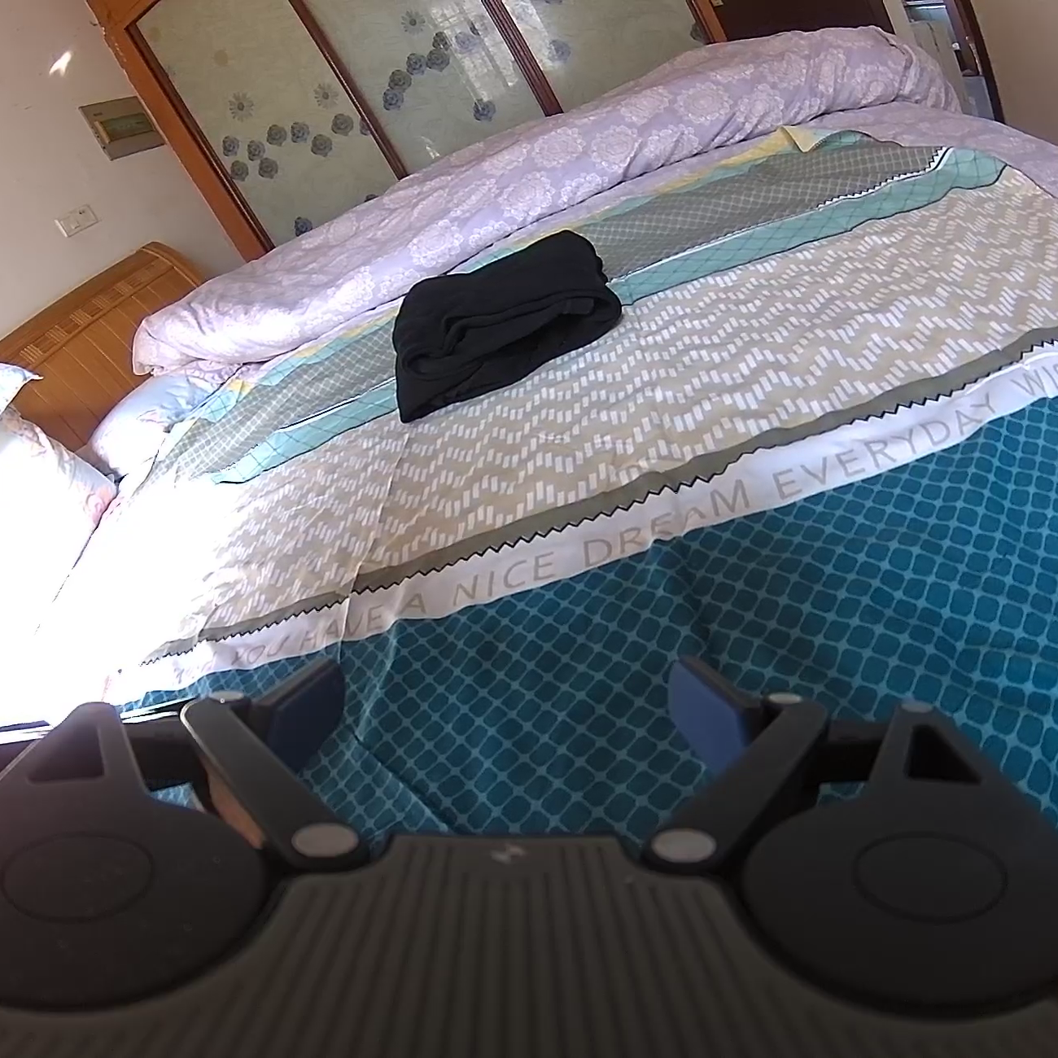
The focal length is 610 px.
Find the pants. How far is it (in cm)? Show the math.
Pixel: (502, 325)
Edges: (394, 360), (608, 279)
Apparent span = sqrt((608 - 394)^2 + (360 - 279)^2) = 229 px
True span: about 19.3 cm
Distance = focal length * true span / apparent span = 610 * 19.3 / 229 = 51.4 cm
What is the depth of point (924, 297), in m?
0.310
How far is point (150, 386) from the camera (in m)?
1.115
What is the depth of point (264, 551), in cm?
49.2
